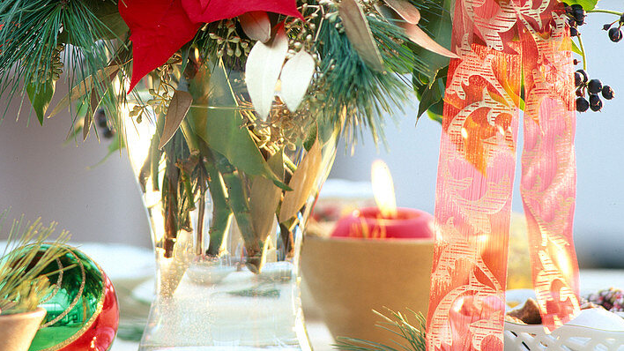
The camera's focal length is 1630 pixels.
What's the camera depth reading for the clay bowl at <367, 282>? around 106.9 cm
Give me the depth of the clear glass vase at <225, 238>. around 94.2 cm
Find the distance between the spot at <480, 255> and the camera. around 89.7 cm
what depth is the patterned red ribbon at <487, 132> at around 91.0 cm
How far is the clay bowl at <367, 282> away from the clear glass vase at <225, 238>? around 16.5 cm
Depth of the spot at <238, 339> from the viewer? around 94.5 cm
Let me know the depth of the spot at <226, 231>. around 94.1 cm
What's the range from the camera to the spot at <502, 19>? around 91.3 cm
